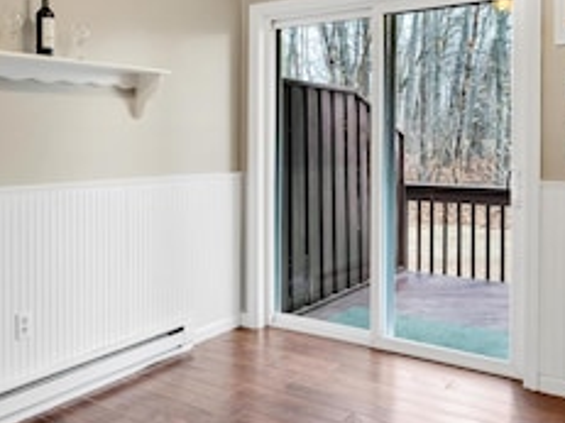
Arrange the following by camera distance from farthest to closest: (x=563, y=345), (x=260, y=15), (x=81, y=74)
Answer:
(x=260, y=15) > (x=563, y=345) > (x=81, y=74)

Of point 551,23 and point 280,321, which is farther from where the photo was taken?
point 280,321

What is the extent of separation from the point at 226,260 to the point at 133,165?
3.54 feet

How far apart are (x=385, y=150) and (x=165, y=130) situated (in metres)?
1.32

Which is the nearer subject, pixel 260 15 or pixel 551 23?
pixel 551 23

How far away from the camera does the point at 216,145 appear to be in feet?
13.6

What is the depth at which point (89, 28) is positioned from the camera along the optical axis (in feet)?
10.1

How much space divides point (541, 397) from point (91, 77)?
8.86ft

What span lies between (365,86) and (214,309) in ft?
5.51

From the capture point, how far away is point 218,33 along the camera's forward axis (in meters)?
4.10

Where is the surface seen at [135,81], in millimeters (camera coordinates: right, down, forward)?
(-810, -708, 3403)

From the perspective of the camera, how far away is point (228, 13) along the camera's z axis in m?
4.18

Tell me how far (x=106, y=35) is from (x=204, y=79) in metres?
0.89

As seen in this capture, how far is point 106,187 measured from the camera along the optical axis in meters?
3.30

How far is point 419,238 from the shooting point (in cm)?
415

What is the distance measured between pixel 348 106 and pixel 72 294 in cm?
210

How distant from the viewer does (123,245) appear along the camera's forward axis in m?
3.44

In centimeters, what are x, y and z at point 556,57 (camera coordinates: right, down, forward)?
(130, -78, 341)

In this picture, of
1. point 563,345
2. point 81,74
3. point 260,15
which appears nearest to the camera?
point 81,74

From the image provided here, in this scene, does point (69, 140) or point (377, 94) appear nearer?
point (69, 140)

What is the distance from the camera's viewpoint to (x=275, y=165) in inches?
175

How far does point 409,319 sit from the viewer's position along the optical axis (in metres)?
4.13

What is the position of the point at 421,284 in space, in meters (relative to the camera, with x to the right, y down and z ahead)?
(0.78, 0.41, 4.18)
